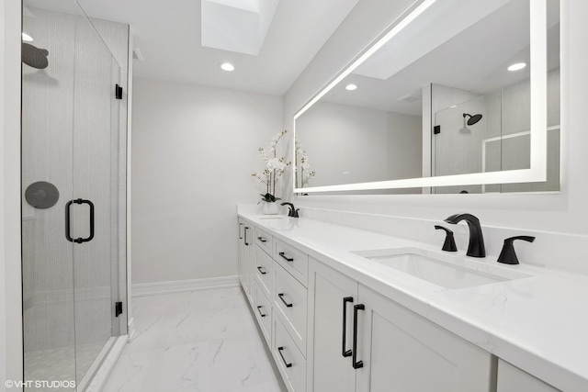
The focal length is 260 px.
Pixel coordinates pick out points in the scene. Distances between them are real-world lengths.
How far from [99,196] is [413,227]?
1.82m

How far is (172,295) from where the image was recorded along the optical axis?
9.23ft

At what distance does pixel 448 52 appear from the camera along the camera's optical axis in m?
1.13

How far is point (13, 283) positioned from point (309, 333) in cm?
103

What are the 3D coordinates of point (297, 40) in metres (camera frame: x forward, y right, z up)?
(2.12, 0.03, 1.28)

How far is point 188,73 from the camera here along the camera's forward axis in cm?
271

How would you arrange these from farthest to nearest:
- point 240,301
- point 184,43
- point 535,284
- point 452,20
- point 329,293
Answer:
point 240,301 > point 184,43 > point 452,20 > point 329,293 > point 535,284

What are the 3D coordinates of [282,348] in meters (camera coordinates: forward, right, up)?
(1.40, -0.06, -0.83)

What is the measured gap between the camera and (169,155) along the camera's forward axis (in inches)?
113

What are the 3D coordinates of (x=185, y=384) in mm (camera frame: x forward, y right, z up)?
(1493, -631, -1091)

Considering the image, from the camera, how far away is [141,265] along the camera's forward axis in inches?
110

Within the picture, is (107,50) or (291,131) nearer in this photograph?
(107,50)

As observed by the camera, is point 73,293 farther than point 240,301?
No

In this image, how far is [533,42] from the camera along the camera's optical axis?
83 centimetres

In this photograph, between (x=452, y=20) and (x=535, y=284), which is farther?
(x=452, y=20)

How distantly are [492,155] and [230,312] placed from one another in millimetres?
2321

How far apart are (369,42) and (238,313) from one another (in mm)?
2388

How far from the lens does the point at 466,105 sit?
1.05 metres

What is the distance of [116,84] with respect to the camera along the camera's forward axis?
6.02 ft

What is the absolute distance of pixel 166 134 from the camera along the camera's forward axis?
2852 millimetres

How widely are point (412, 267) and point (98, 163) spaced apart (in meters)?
1.83

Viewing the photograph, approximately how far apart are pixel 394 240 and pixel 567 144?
0.70 meters

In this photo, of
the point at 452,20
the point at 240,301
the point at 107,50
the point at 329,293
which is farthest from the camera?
the point at 240,301
